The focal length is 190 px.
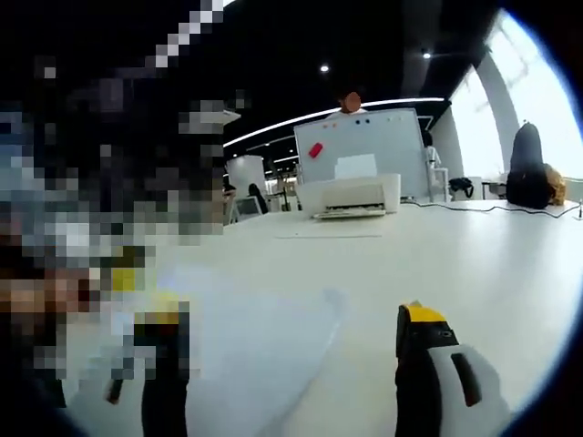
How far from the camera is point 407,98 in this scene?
278.7 centimetres

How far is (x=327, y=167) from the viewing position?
1260 mm

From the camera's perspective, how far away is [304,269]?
0.29 metres

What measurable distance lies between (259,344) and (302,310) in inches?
2.43

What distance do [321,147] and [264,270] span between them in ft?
3.73

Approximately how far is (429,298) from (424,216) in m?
0.48

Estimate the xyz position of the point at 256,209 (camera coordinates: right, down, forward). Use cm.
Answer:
(-57.1, -18.7, 302.3)

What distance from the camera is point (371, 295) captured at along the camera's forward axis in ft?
0.61

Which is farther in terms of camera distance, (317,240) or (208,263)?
(317,240)

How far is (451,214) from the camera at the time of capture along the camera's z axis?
47.5 cm

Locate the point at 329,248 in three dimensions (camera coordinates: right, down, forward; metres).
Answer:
(0.074, 0.055, 0.375)

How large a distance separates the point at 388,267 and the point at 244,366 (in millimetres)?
225

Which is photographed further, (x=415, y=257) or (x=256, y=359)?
(x=415, y=257)

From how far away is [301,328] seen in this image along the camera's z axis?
154 mm

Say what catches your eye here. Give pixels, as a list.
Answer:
- dark bag [530,168]

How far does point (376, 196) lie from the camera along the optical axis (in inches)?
26.59

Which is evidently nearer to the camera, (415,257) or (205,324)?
(205,324)

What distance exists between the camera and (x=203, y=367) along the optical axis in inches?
4.08
